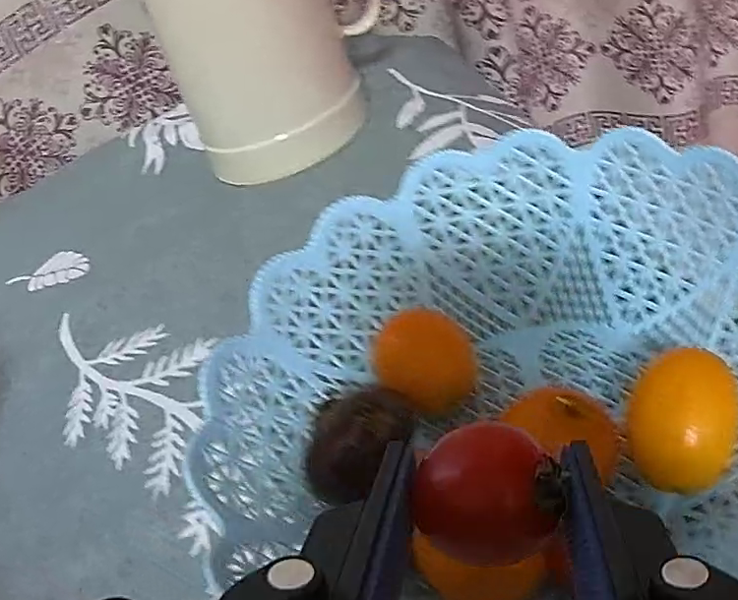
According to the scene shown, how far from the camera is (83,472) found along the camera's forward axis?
0.266 metres

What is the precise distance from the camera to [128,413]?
0.283m

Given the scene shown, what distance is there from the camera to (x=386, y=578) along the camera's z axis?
0.085 meters

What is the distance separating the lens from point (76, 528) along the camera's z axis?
0.796 feet

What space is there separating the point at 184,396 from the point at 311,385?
85mm

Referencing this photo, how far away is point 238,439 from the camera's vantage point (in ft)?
0.651

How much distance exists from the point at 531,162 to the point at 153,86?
1.624 feet

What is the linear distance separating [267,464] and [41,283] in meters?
0.308

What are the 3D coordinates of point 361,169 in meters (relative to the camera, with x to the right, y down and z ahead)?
(-0.006, -0.080, 0.371)

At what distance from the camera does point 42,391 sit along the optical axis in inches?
12.63

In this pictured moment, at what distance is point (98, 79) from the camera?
22.89 inches

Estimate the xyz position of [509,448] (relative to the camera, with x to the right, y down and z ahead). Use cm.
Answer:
(2.5, 2.7, 10.6)

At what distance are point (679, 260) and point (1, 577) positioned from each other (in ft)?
1.107

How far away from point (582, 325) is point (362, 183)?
6.92 inches

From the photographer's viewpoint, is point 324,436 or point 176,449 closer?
point 324,436

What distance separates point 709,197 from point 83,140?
0.638 metres

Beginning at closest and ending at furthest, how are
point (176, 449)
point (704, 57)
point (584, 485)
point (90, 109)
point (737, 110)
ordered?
point (584, 485)
point (176, 449)
point (90, 109)
point (704, 57)
point (737, 110)

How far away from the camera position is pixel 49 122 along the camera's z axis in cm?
59.6

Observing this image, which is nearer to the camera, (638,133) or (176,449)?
(638,133)

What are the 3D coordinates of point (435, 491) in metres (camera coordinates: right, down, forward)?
(0.011, 0.035, 0.107)

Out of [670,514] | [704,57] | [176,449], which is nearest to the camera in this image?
[670,514]

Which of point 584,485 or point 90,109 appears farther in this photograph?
point 90,109

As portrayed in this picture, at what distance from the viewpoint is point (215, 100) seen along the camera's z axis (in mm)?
377
